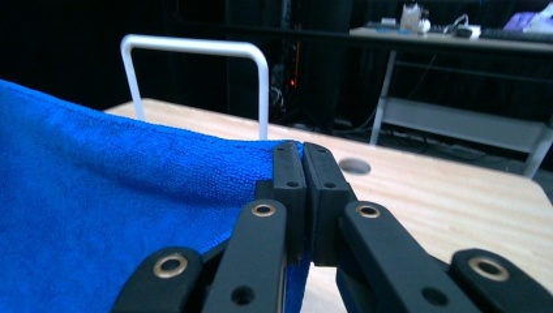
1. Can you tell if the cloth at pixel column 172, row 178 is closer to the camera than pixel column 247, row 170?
nope
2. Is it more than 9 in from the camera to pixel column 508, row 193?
yep
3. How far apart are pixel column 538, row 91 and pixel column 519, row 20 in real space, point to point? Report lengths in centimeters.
Best guess: 65.4 cm.
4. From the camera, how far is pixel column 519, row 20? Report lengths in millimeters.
1092 mm or so.
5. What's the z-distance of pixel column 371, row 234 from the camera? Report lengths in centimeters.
Roughly 6.2 cm from the viewpoint.
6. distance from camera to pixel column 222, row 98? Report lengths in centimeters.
About 149.0 cm from the camera.
